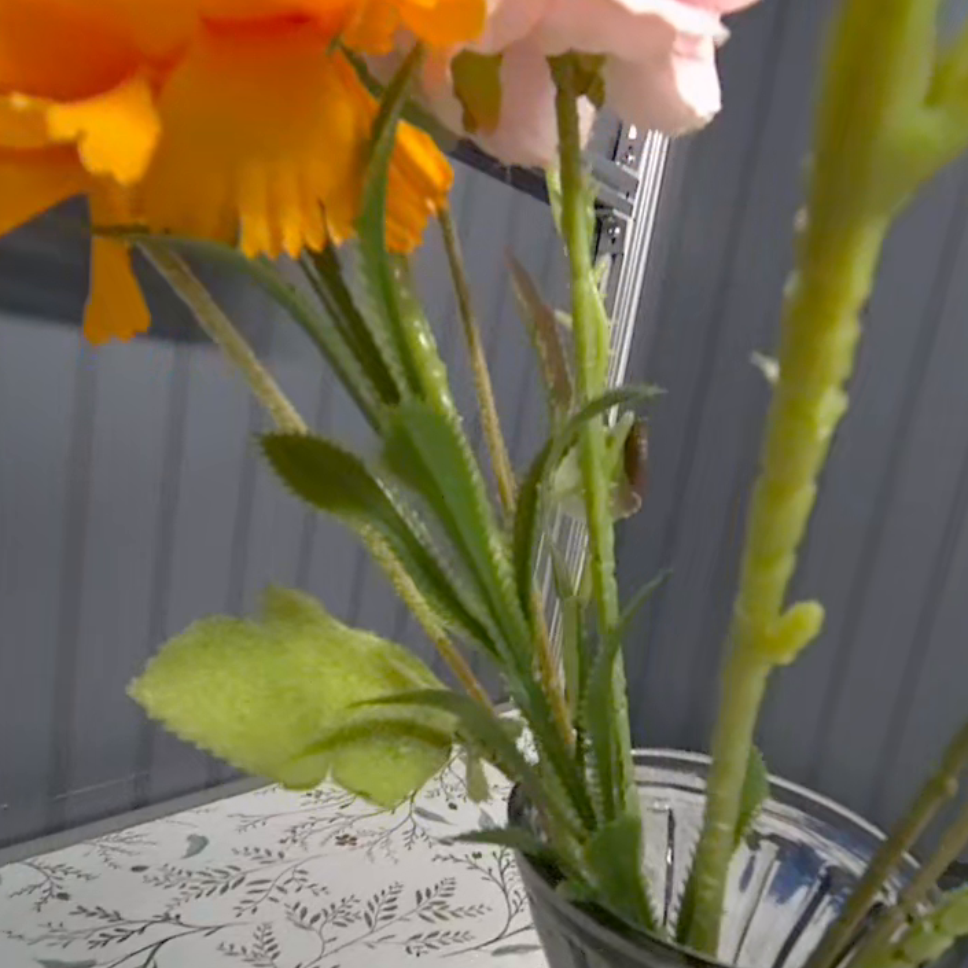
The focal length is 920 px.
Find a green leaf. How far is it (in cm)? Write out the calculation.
Position in the image: (254, 683)
Endpoints: (183, 632), (436, 772)
Apparent size = sqrt((436 - 183)^2 + (772 - 632)^2) = 289 px
True size: about 4.7 cm
Depth = focal length * true size / apparent size = 920 * 4.7 / 289 = 15.0 cm
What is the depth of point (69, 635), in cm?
54.5
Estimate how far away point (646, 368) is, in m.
0.863
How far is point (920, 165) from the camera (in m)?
0.069
